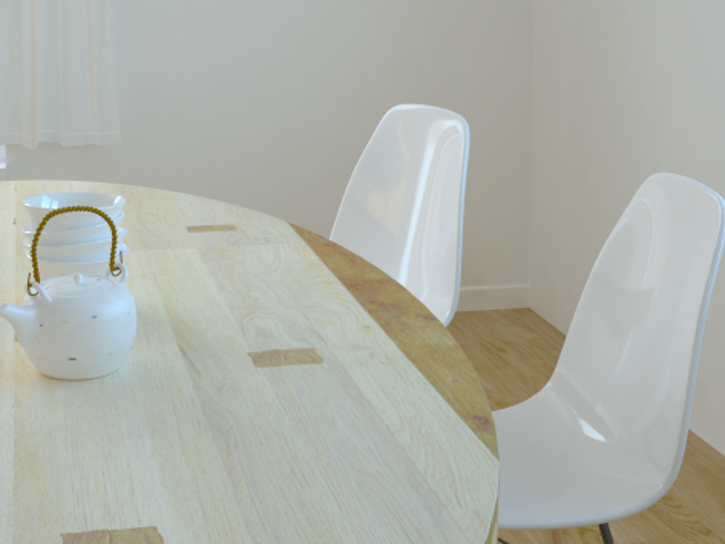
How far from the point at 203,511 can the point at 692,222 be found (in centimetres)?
101

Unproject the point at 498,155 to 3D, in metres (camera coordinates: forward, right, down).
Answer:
(4.49, 0.45, -0.38)

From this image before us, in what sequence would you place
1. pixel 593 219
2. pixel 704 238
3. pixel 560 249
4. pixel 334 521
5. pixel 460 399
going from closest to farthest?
pixel 334 521 < pixel 460 399 < pixel 704 238 < pixel 593 219 < pixel 560 249

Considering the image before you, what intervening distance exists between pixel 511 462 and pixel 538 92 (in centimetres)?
240

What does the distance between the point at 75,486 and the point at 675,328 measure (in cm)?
102

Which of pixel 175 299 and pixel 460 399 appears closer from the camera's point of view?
pixel 460 399

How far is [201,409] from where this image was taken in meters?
1.61

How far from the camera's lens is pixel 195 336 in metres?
1.88

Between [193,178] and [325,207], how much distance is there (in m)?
0.44

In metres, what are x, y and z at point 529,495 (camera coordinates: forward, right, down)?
(2.08, 0.24, 0.32)

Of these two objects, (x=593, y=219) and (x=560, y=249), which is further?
(x=560, y=249)

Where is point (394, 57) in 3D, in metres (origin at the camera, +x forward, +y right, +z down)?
(4.32, 0.10, -0.69)

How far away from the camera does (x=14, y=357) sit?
5.82 feet

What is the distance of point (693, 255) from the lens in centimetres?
205

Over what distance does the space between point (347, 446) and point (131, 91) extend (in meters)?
2.82

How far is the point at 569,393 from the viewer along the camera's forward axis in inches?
90.9

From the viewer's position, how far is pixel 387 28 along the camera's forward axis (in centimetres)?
429

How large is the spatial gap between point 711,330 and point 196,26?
1.78m

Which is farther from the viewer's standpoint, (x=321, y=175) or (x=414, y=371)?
(x=321, y=175)

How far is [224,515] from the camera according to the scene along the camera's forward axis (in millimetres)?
1336

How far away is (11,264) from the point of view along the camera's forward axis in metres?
2.23

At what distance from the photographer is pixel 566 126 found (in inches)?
166

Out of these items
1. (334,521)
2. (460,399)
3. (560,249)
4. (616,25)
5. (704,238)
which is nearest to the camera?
(334,521)
